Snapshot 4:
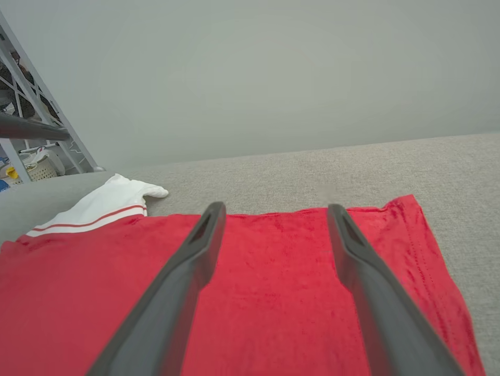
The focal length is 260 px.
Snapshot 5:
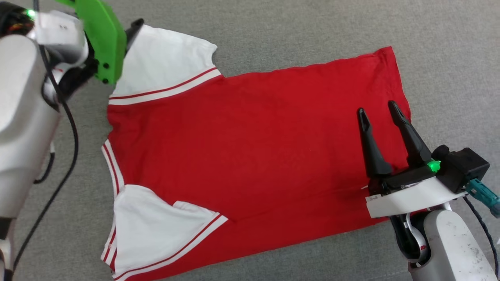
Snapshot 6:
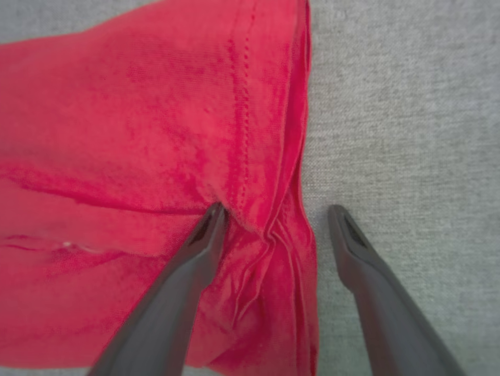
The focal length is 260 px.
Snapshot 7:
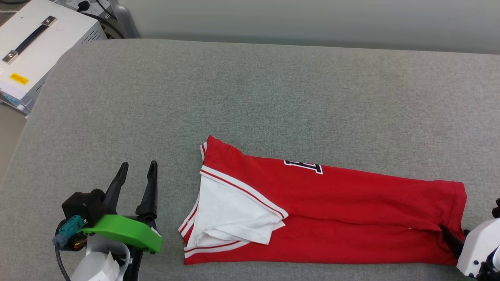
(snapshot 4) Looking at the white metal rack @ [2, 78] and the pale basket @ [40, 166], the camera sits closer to the pale basket.
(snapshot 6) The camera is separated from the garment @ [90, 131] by 108 millimetres.
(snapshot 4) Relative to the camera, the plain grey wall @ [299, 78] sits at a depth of 470 millimetres.
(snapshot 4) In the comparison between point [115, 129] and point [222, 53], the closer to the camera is point [222, 53].
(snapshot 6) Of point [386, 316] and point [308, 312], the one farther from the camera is point [308, 312].
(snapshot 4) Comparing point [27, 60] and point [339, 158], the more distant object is point [27, 60].
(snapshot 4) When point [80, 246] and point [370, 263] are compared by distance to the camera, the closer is point [370, 263].
